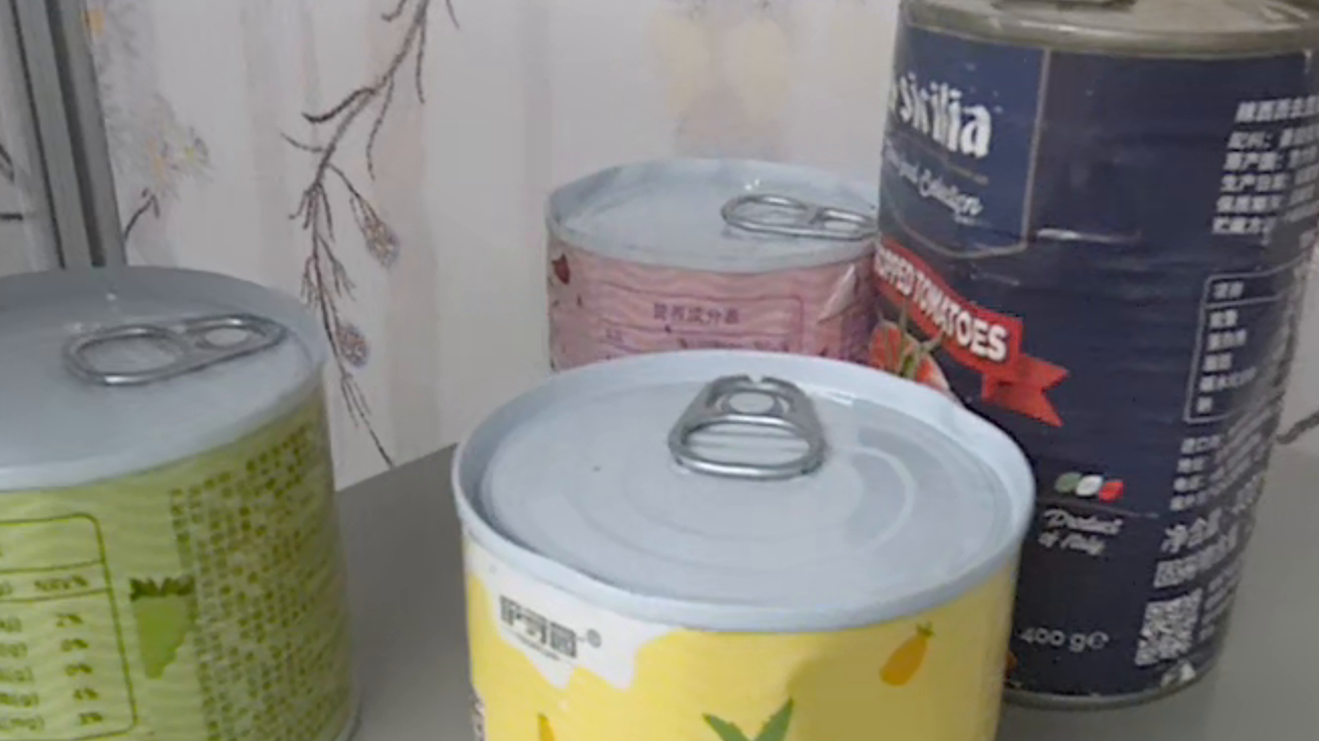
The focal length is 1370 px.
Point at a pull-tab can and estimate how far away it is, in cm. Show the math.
Location: (736, 523)
Endpoints: (475, 700), (998, 700)
Size in the image = 998 − 475 = 523 px
True size ≈ 6.5 cm
Distance = focal length × true size / size in the image = 1370 × 6.5 / 523 = 17.0 cm
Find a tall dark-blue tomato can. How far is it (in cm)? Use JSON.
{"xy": [1113, 101], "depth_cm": 19.7}
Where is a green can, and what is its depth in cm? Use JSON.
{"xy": [63, 439], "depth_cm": 18.6}
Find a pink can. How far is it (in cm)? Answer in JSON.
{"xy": [709, 253], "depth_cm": 26.4}
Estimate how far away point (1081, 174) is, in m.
0.20
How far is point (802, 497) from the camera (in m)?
0.18
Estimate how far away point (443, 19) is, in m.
0.60
